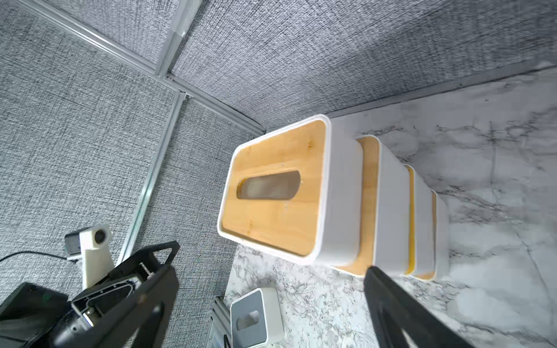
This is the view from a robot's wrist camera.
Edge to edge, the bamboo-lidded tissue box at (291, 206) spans 125 millimetres.
